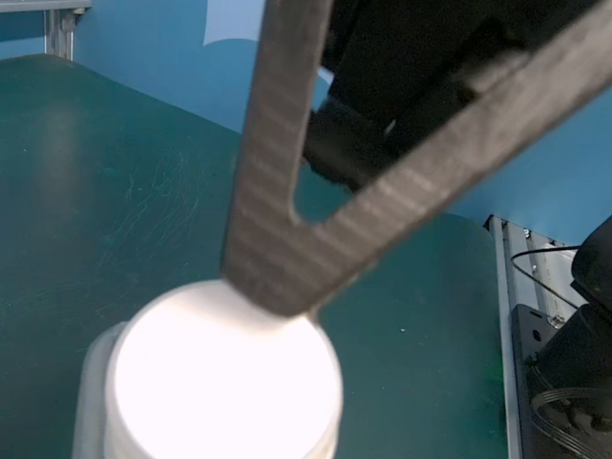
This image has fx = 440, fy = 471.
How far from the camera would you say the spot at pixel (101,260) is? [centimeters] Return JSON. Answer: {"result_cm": 31.3}
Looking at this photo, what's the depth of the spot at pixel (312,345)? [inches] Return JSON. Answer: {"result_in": 2.9}
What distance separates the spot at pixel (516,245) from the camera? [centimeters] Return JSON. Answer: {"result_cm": 57.5}
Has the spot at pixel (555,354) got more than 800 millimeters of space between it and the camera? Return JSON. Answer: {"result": false}
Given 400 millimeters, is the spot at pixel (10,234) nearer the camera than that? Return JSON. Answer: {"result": true}
